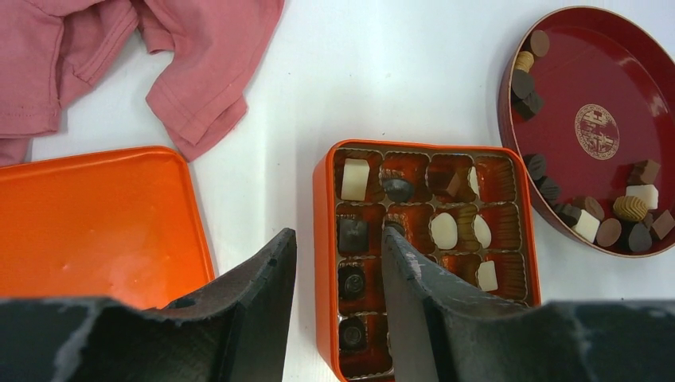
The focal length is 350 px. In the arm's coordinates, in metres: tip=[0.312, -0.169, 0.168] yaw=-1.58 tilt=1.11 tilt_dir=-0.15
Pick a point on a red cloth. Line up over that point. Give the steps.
Red cloth: pixel (64, 36)
Going straight down, the gripper lands at: (291, 250)
Error right in the image ≈ -0.183 m
Error up in the image ≈ 0.163 m
Image right, in the arm's axes = (cos(yaw), sin(yaw)) = (cos(-1.58), sin(-1.58)) = (-0.009, -1.000)
Image up, in the arm's axes = (-sin(yaw), cos(yaw)) = (1.000, -0.009)
Move = error right · image right + error up · image up = -0.183 · (-0.009, -1.000) + 0.163 · (1.000, -0.009) = (0.165, 0.182) m
Goal = tip + move = (0.312, -0.169) + (0.165, 0.182) = (0.477, 0.013) m
Length of the move = √(0.165² + 0.182²) = 0.246 m
Lined up before the move (within 0.02 m)? 0.246 ≥ 0.02, so no
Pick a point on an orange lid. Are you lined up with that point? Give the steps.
Orange lid: pixel (102, 234)
Going straight down, the gripper lands at: (291, 250)
Error right in the image ≈ -0.143 m
Error up in the image ≈ 0.012 m
Image right, in the arm's axes = (cos(yaw), sin(yaw)) = (cos(-1.58), sin(-1.58)) = (-0.009, -1.000)
Image up, in the arm's axes = (-sin(yaw), cos(yaw)) = (1.000, -0.009)
Move = error right · image right + error up · image up = -0.143 · (-0.009, -1.000) + 0.012 · (1.000, -0.009) = (0.013, 0.143) m
Goal = tip + move = (0.312, -0.169) + (0.013, 0.143) = (0.325, -0.026) m
Length of the move = √(0.013² + 0.143²) = 0.144 m
Lined up (within 0.02 m)? 0.144 ≥ 0.02, so no
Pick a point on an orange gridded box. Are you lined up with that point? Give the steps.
Orange gridded box: pixel (420, 163)
Going straight down, the gripper lands at: (291, 250)
Error right in the image ≈ 0.106 m
Error up in the image ≈ 0.074 m
Image right, in the arm's axes = (cos(yaw), sin(yaw)) = (cos(-1.58), sin(-1.58)) = (-0.009, -1.000)
Image up, in the arm's axes = (-sin(yaw), cos(yaw)) = (1.000, -0.009)
Move = error right · image right + error up · image up = 0.106 · (-0.009, -1.000) + 0.074 · (1.000, -0.009) = (0.073, -0.107) m
Goal = tip + move = (0.312, -0.169) + (0.073, -0.107) = (0.385, -0.276) m
Length of the move = √(0.073² + (-0.107)²) = 0.130 m
Lined up (within 0.02 m)? 0.130 ≥ 0.02, so no
